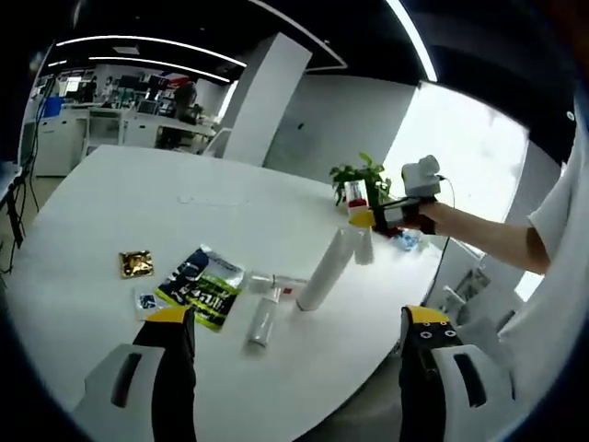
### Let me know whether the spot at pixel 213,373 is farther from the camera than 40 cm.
No

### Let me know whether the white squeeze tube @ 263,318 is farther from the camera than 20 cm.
Yes

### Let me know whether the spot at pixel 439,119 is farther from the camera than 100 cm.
Yes

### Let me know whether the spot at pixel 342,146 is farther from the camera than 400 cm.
No

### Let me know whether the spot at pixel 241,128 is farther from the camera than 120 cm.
Yes

